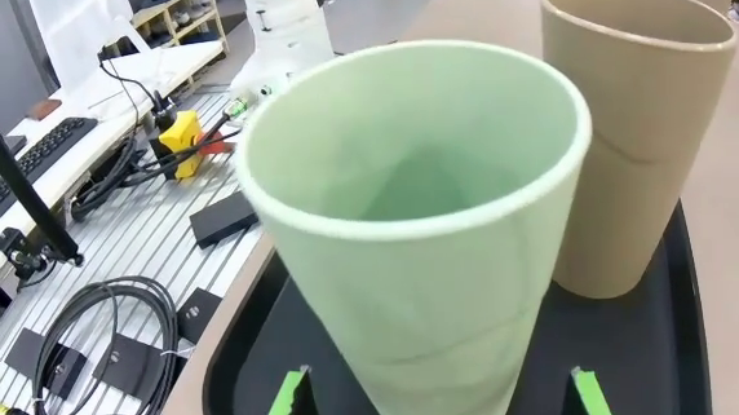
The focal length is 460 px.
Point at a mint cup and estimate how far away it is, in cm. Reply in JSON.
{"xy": [408, 175], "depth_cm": 16.3}
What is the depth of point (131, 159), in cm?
61.6
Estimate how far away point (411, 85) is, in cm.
14.2
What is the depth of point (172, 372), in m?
0.40
